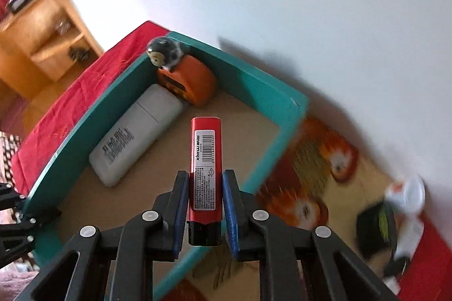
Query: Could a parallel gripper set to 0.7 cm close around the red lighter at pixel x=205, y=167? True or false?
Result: false
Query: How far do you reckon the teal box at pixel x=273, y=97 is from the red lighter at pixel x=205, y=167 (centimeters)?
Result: 11.6 cm
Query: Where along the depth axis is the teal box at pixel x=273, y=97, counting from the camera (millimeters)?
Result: 193 mm
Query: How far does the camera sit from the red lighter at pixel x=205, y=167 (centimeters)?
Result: 11.2 cm
